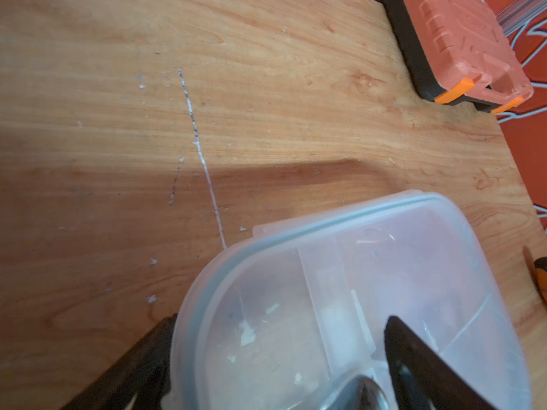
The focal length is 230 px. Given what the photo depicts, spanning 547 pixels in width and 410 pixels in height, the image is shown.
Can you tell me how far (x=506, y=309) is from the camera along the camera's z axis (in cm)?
26.9

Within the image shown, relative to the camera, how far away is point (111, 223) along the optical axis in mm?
127

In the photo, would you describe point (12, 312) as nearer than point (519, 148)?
Yes

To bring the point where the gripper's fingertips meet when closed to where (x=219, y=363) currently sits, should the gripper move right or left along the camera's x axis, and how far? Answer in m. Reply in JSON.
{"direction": "left", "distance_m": 0.032}

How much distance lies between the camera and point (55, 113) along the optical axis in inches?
5.06

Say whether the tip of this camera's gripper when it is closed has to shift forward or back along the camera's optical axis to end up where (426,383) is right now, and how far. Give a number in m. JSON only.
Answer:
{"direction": "back", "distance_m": 0.029}

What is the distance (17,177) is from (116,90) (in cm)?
6.8

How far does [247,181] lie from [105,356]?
0.12m

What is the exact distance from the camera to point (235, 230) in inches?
6.12

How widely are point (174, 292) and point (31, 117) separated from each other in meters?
0.12

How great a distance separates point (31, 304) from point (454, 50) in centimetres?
42.8

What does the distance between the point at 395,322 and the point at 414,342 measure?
0.01m

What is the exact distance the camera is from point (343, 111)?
0.23m

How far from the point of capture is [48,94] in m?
0.13

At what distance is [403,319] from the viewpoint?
189 mm

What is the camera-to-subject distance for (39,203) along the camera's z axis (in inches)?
4.59

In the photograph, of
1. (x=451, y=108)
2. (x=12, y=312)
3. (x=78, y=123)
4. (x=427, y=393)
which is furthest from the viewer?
(x=451, y=108)

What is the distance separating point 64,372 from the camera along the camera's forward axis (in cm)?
10.7

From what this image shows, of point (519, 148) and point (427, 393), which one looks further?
point (519, 148)

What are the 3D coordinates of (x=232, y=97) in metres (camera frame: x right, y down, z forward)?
(-0.032, -0.080, 0.181)

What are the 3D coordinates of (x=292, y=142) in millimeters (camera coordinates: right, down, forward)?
(16, -51, 196)

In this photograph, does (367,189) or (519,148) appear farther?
(519,148)

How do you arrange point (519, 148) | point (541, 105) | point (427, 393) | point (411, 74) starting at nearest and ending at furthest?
point (427, 393)
point (411, 74)
point (541, 105)
point (519, 148)

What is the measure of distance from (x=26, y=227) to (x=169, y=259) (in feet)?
0.21

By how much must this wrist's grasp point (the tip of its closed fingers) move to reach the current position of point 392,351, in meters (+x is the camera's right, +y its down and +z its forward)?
(0.043, 0.004, -0.009)

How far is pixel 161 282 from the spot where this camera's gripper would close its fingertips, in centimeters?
7.3

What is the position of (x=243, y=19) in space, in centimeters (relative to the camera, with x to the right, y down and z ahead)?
(-2.8, -16.0, 20.8)
